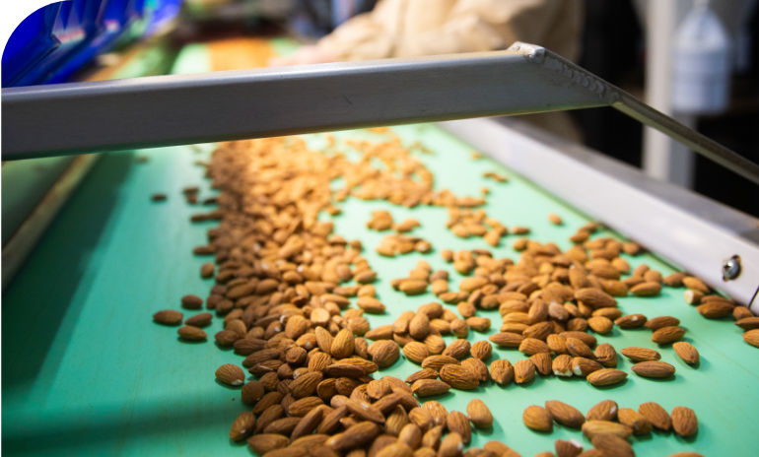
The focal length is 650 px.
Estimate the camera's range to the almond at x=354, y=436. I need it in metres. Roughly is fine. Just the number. 0.27
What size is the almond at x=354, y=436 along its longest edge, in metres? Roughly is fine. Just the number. 0.02
